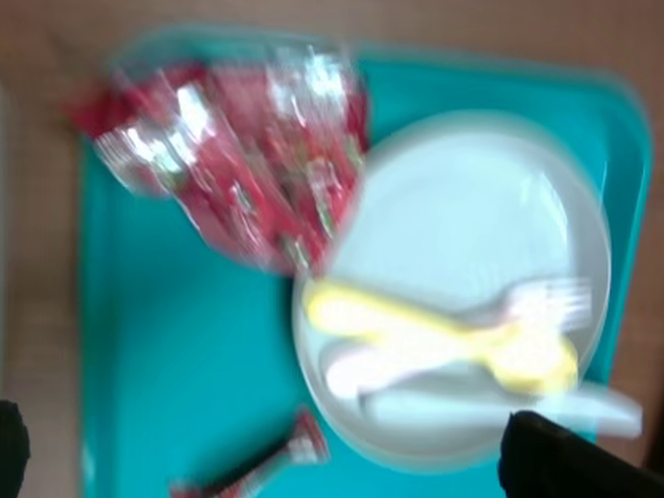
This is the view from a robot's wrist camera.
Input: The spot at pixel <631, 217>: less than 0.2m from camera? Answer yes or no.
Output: no
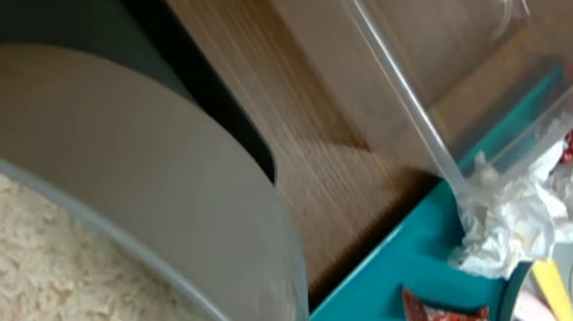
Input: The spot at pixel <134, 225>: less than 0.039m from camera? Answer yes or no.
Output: no
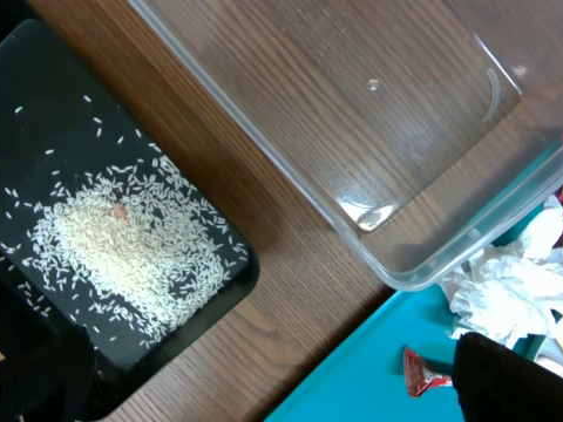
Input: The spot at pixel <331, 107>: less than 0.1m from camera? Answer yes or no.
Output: no
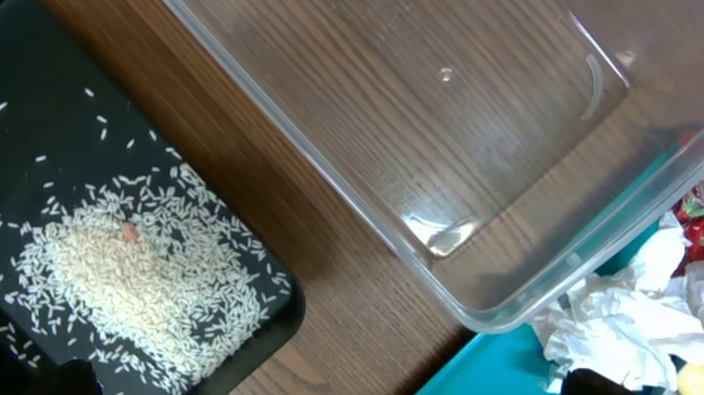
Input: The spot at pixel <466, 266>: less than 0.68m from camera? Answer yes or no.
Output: yes
